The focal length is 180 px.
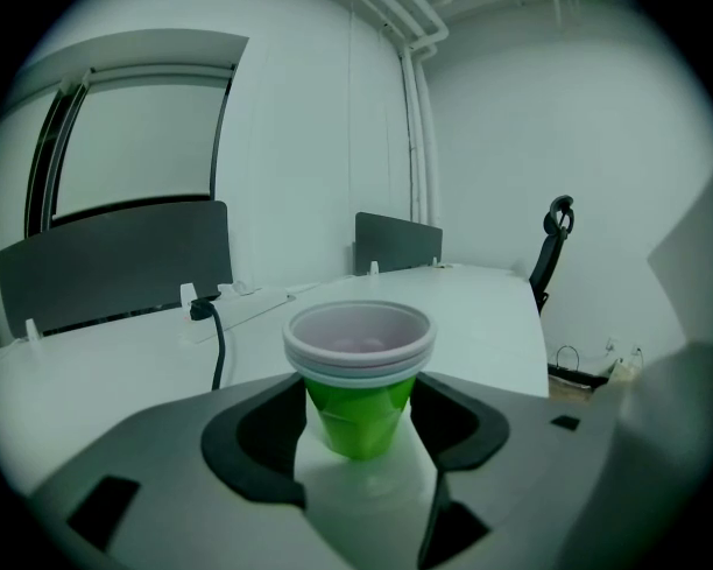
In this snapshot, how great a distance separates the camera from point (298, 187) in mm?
585

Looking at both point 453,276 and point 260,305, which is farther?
point 453,276

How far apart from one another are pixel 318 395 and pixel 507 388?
17.2cm

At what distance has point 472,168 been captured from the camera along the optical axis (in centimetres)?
101.2

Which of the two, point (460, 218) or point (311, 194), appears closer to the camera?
point (311, 194)

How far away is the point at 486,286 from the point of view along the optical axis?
528 millimetres

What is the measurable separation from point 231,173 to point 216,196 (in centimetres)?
9.0

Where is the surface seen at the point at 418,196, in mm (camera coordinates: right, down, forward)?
(404, -580, 1043)

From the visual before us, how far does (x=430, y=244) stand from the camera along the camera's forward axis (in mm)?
1049

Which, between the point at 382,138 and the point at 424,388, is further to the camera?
the point at 382,138

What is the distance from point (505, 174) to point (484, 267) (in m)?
0.69

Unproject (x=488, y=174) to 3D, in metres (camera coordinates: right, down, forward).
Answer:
(0.935, -0.795, 0.954)

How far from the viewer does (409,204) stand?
42.83 inches

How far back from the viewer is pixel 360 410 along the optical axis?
0.06 m

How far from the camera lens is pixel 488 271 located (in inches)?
35.14

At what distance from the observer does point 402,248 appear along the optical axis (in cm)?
86.2

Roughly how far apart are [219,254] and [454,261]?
140.0 cm
